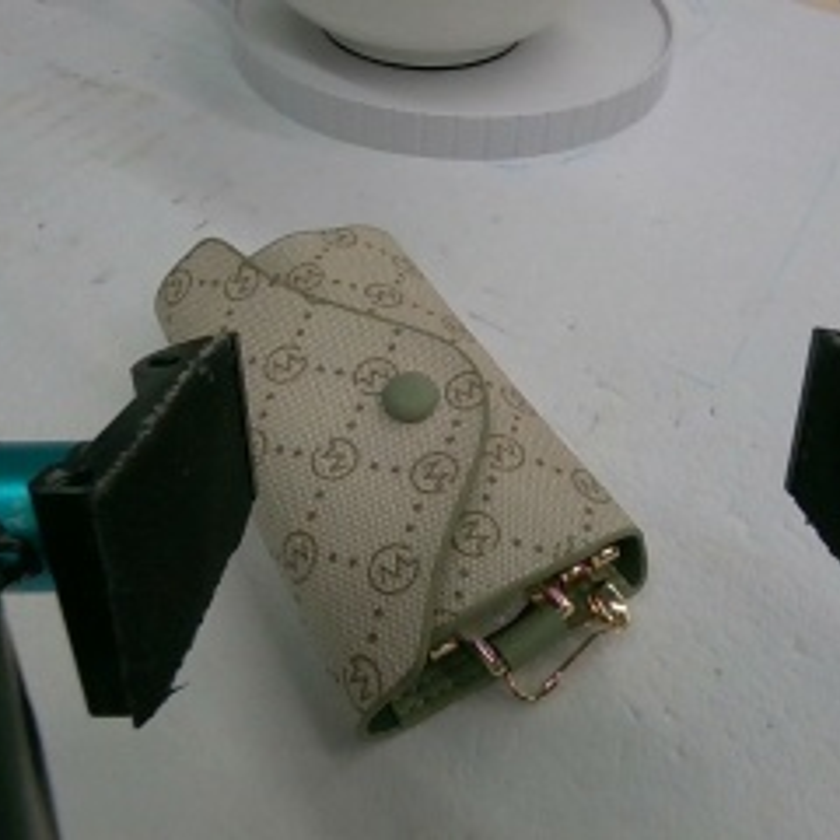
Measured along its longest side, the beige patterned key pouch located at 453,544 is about 11 cm.
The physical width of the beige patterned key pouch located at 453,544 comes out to 5 cm.
